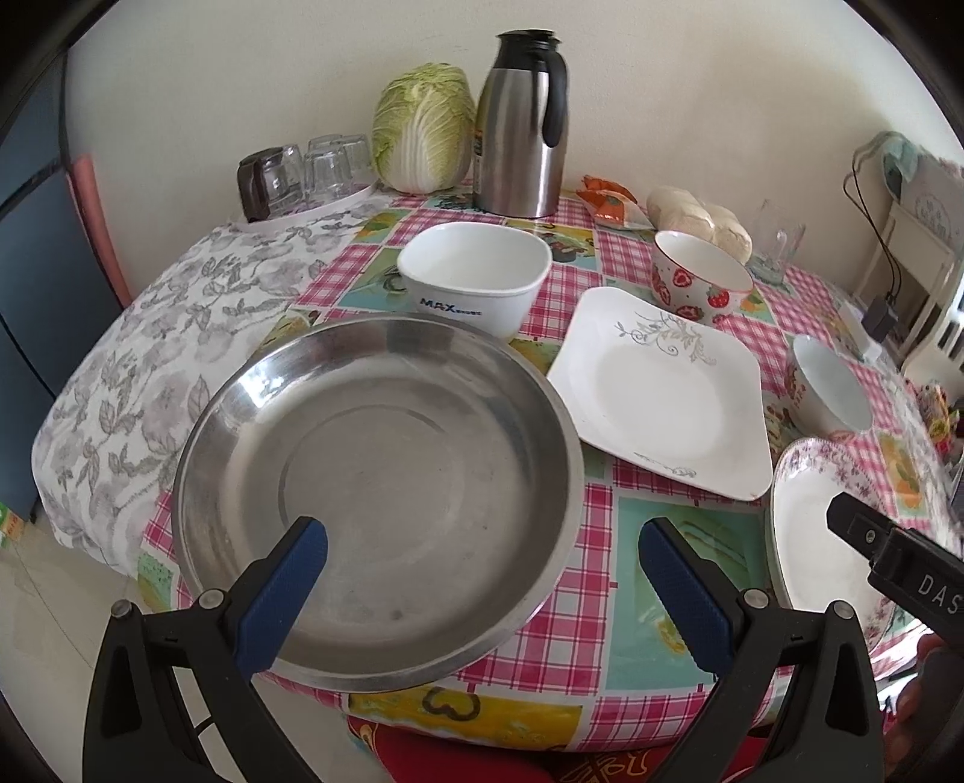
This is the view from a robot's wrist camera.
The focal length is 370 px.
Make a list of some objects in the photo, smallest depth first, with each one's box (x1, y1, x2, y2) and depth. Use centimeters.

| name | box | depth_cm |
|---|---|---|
| white square plate | [548, 287, 773, 501] | 25.6 |
| strawberry print bowl | [651, 231, 753, 325] | 27.0 |
| white round bowl | [397, 222, 552, 338] | 31.8 |
| orange plastic packet | [577, 175, 653, 229] | 41.5 |
| clear glass cup | [305, 142, 351, 207] | 42.4 |
| white tray | [231, 184, 376, 234] | 43.0 |
| clear glass cup | [272, 144, 304, 215] | 45.4 |
| clear glass cup | [339, 134, 377, 191] | 45.5 |

